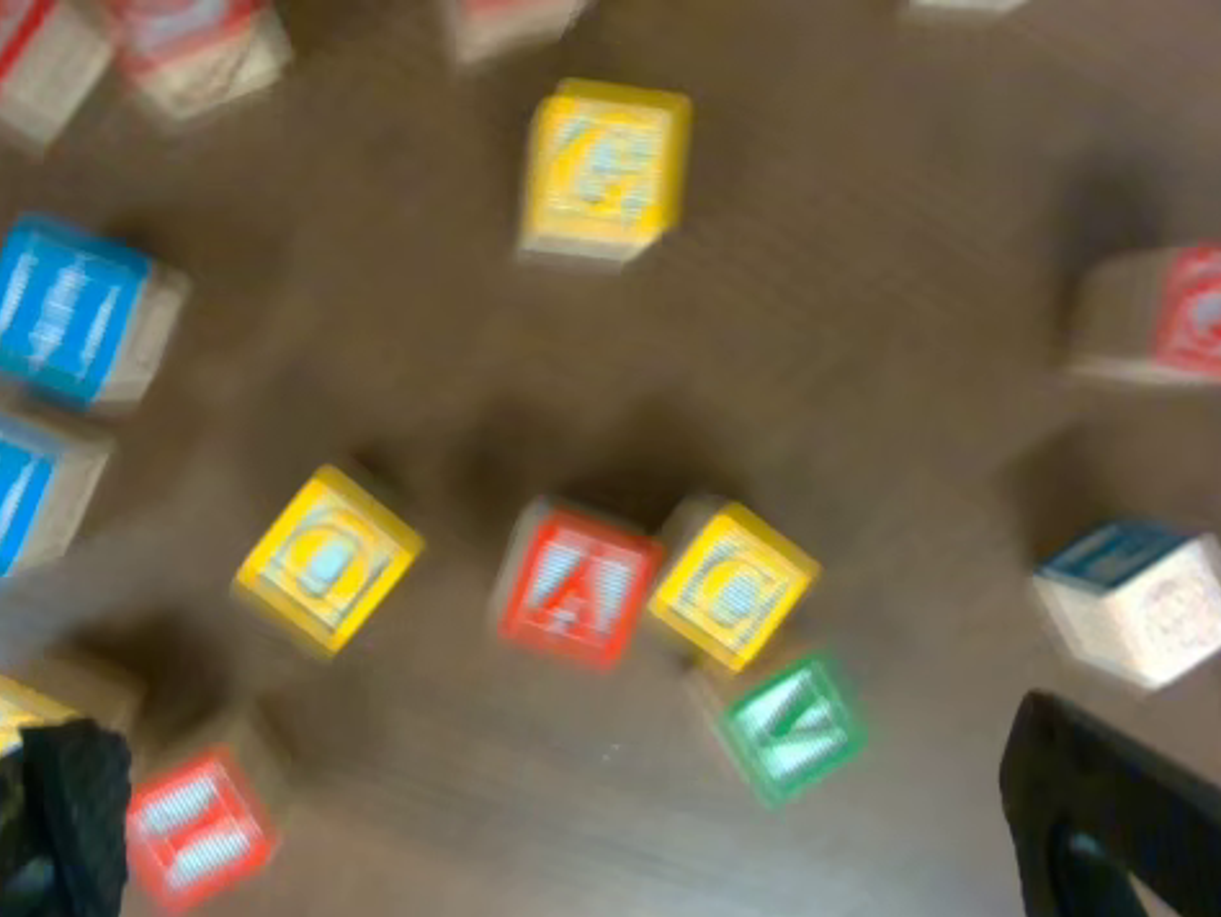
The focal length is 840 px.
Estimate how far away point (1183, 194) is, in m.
0.24
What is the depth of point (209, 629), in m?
0.22
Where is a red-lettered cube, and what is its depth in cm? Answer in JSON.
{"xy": [580, 565], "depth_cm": 20.0}
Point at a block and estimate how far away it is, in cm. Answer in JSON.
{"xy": [1137, 588], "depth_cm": 21.4}
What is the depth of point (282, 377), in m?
0.22
